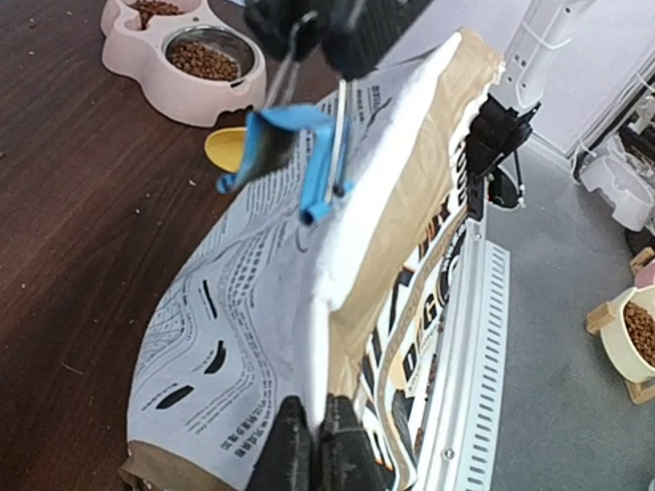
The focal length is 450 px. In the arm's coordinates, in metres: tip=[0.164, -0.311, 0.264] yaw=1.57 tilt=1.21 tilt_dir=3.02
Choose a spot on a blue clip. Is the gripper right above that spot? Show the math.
Blue clip: pixel (270, 125)
Where the gripper would land: (208, 490)
Error right in the image ≈ -0.025 m, after correcting for the viewing angle (in raw pixels, the point is right of the landing spot)
Error up in the image ≈ 0.033 m
Image right, in the arm's axes = (cos(yaw), sin(yaw)) = (cos(1.57), sin(1.57)) = (0.001, 1.000)
Image up, in the arm's axes = (-sin(yaw), cos(yaw)) = (-1.000, 0.001)
Move = error right × image right + error up × image up = -0.025 × (0.001, 1.000) + 0.033 × (-1.000, 0.001) = (-0.033, -0.025) m
New position = tip + move = (0.164, -0.311) + (-0.033, -0.025) = (0.131, -0.336) m
Distance to move = √((-0.033)² + (-0.025)²) = 0.041 m
Lined up (within 0.02 m)? 0.041 ≥ 0.02, so no
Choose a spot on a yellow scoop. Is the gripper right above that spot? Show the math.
Yellow scoop: pixel (223, 145)
Where the gripper would land: (208, 490)
Error right in the image ≈ -0.030 m, after correcting for the viewing angle (in raw pixels, the point is right of the landing spot)
Error up in the image ≈ 0.309 m
Image right, in the arm's axes = (cos(yaw), sin(yaw)) = (cos(1.57), sin(1.57)) = (0.001, 1.000)
Image up, in the arm's axes = (-sin(yaw), cos(yaw)) = (-1.000, 0.001)
Move = error right × image right + error up × image up = -0.030 × (0.001, 1.000) + 0.309 × (-1.000, 0.001) = (-0.309, -0.030) m
New position = tip + move = (0.164, -0.311) + (-0.309, -0.030) = (-0.145, -0.341) m
Distance to move = √((-0.309)² + (-0.030)²) = 0.310 m
Lined up (within 0.02 m)? 0.310 ≥ 0.02, so no
